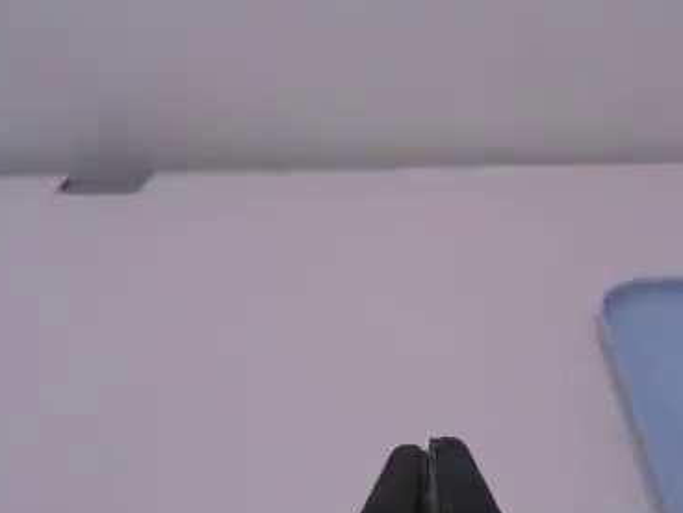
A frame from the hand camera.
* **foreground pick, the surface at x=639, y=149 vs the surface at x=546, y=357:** The surface at x=546, y=357.
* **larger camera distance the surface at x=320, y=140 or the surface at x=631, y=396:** The surface at x=320, y=140.
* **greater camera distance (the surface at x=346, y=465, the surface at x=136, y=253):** The surface at x=136, y=253.
